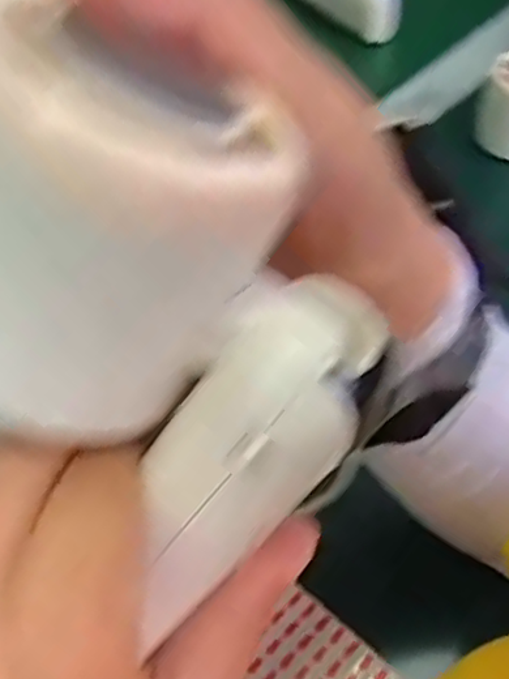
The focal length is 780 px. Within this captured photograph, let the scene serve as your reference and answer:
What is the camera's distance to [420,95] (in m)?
0.724

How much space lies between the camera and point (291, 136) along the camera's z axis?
0.455 feet

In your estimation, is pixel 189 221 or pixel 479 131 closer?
pixel 189 221

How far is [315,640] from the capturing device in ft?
1.155

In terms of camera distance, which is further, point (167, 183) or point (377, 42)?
point (377, 42)

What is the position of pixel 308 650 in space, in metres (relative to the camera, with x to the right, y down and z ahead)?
(0.025, 0.145, 0.350)

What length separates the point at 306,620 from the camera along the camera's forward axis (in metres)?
0.356

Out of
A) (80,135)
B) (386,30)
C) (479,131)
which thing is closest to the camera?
(80,135)

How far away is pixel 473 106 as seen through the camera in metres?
0.568

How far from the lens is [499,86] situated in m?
0.549

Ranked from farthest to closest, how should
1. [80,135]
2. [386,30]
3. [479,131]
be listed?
[386,30] → [479,131] → [80,135]

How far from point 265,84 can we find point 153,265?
0.049 metres

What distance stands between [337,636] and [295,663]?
0.92 inches

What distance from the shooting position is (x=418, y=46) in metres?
1.132

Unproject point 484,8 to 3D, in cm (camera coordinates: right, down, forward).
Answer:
(28.5, -40.3, 99.4)

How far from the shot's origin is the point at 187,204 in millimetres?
109

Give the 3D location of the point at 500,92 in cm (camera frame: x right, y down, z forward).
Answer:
(17.1, -16.9, 55.1)

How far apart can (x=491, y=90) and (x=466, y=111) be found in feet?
0.079

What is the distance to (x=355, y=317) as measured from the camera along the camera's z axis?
5.52 inches

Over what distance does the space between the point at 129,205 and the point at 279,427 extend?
0.127 ft

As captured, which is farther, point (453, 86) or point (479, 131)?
point (453, 86)

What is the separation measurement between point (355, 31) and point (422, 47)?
46.7 centimetres
